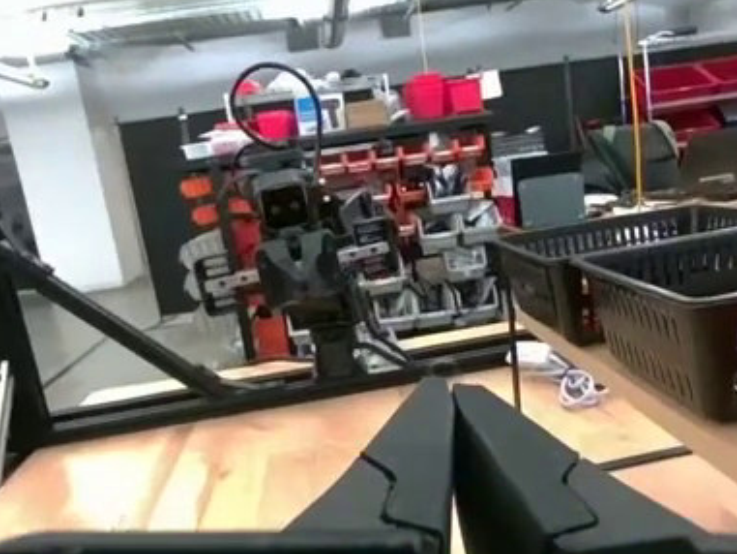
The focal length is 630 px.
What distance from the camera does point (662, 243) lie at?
309mm

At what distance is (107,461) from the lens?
2.124 feet

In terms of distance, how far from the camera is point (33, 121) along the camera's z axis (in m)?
4.14

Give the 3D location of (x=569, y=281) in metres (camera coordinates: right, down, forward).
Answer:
(0.107, 0.003, 0.332)

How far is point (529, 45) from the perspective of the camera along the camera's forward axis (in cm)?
410.0

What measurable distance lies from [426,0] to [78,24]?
217.4 centimetres

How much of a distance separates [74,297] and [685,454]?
62.7 cm

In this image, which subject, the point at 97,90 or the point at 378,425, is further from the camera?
the point at 97,90

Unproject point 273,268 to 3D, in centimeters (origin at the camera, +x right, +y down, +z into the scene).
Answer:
(-8.3, -0.7, 55.4)

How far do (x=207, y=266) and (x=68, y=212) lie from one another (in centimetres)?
407.7

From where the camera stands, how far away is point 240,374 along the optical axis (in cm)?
80.2

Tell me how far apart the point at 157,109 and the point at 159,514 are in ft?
13.38

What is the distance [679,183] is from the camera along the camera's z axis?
2522 mm

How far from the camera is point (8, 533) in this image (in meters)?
0.53

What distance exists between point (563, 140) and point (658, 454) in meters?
3.58

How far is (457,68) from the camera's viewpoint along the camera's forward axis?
4.12 m

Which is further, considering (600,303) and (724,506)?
(724,506)

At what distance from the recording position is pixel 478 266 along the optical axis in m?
2.28

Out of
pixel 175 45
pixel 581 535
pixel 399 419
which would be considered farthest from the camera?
pixel 175 45

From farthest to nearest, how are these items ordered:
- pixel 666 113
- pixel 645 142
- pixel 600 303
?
pixel 666 113 → pixel 645 142 → pixel 600 303

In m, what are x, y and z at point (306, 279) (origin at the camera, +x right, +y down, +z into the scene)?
(-0.055, 0.003, 0.563)

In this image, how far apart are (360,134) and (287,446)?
1.71 metres

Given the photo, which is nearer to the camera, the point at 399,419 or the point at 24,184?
the point at 399,419
